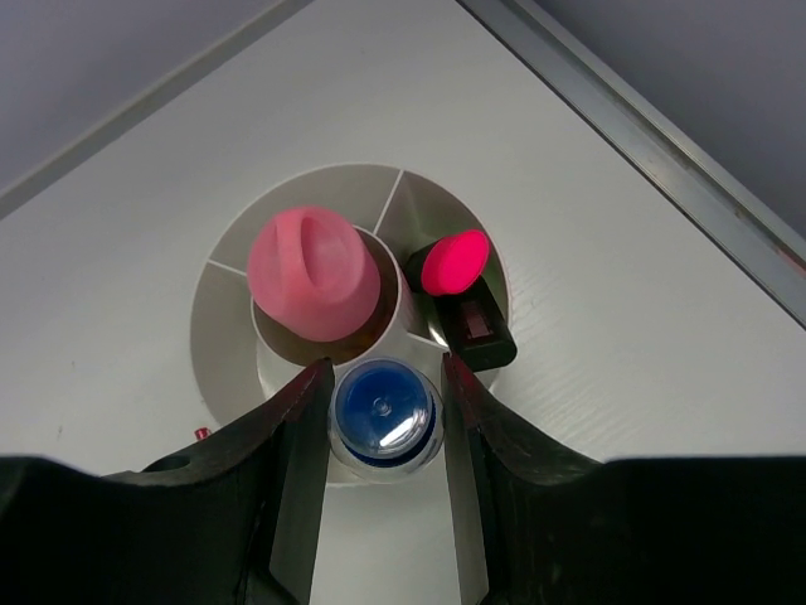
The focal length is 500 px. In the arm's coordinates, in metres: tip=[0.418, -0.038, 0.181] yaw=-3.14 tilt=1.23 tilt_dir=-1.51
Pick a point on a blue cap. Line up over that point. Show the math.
Blue cap: pixel (384, 410)
Going straight down, the gripper lands at: (387, 370)
Offset right in the picture ≈ 0.000 m
Offset up in the picture ≈ -0.012 m
Picture right, in the arm's axes = (cos(yaw), sin(yaw)) = (cos(-3.14), sin(-3.14)) = (-1.000, -0.002)
Picture up, in the arm's axes = (-sin(yaw), cos(yaw)) = (0.002, -1.000)
Move = offset right × picture right + offset up × picture up = 0.000 × (-1.000, -0.002) + (-0.012) × (0.002, -1.000) = (0.000, 0.012) m
Goal = tip + move = (0.418, -0.038) + (0.000, 0.012) = (0.418, -0.026) m
Length of the move = √(0.000² + 0.012²) = 0.012 m
Lined up to begin with (within 0.02 m)? 0.012 < 0.02, so yes
